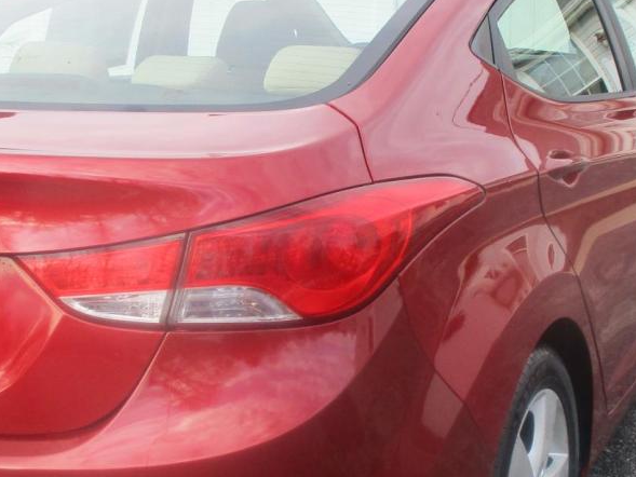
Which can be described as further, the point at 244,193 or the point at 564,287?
the point at 564,287

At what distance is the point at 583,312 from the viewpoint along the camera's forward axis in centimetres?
280

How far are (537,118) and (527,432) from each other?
2.20ft

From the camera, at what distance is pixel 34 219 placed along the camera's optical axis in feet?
6.62

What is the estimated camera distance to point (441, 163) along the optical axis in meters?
2.32

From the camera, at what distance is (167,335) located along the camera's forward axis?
6.44 feet

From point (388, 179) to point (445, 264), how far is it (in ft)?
0.58

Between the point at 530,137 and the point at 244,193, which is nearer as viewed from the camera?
the point at 244,193

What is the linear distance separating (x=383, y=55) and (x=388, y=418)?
0.78 metres

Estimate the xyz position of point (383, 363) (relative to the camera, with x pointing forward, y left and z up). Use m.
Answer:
(2.05, -0.10, -0.20)

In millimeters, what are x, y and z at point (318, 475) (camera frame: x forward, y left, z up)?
(1989, 0, -365)

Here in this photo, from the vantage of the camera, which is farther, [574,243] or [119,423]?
[574,243]

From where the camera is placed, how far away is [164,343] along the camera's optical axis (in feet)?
6.45

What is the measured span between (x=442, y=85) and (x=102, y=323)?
0.88 meters

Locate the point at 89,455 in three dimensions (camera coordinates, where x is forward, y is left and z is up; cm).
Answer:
(198, 35, -33)

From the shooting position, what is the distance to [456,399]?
7.25 feet

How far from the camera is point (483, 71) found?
8.77 ft

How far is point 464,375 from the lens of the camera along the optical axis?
223 centimetres

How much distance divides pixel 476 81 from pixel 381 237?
0.67 meters

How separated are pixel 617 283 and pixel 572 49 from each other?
61 centimetres

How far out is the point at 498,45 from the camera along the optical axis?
111 inches
